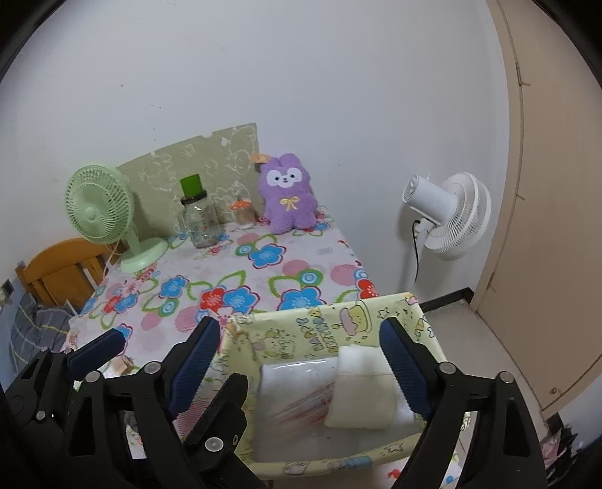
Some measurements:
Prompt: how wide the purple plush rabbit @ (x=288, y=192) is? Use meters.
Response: ~0.130 m

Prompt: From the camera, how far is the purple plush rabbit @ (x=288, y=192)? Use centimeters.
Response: ~55.2 cm

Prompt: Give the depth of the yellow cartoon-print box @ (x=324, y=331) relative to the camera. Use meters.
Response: ~0.235 m

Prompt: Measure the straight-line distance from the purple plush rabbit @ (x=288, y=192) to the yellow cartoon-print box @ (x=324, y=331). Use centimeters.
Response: ~40.0 cm

